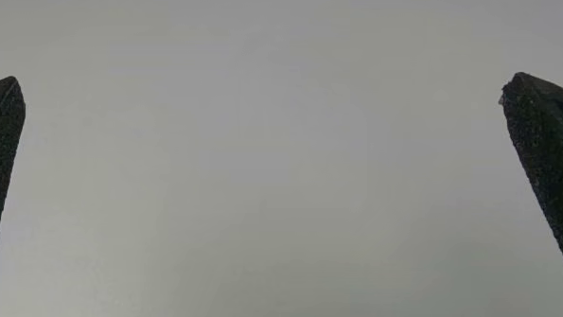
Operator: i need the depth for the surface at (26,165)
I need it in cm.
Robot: Approximately 28.1 centimeters
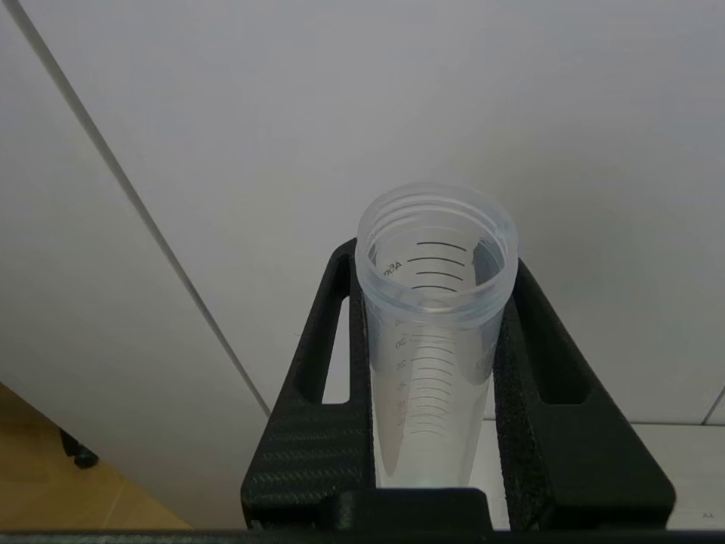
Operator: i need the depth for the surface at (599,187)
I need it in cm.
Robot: Approximately 25.4 centimeters
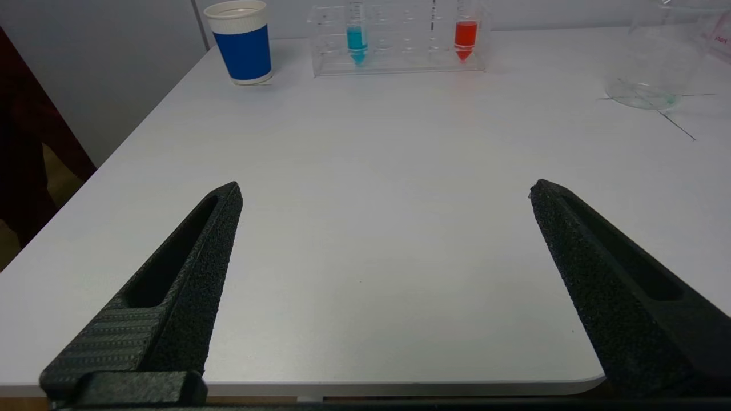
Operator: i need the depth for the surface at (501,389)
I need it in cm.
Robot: Approximately 19.9 centimeters
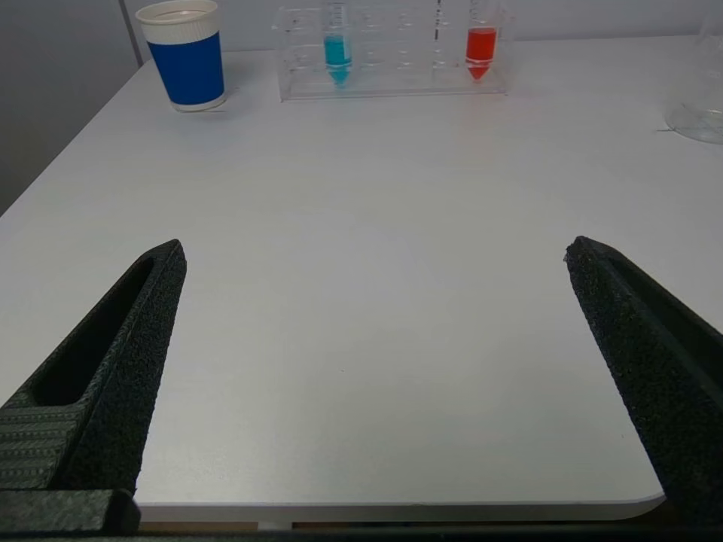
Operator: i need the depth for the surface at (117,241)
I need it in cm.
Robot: Approximately 33.8 centimeters
